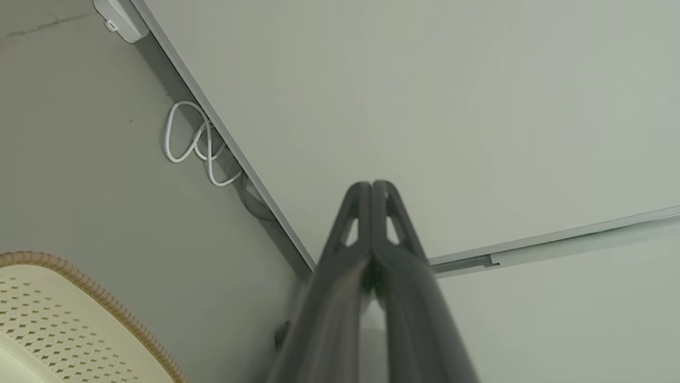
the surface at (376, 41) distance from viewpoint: 65.0 cm
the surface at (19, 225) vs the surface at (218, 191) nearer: the surface at (19, 225)
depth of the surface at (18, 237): 51.1 cm
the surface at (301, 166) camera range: 83.5 cm
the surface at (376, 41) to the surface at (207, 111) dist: 36.4 cm
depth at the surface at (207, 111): 79.3 cm
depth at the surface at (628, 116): 64.5 cm
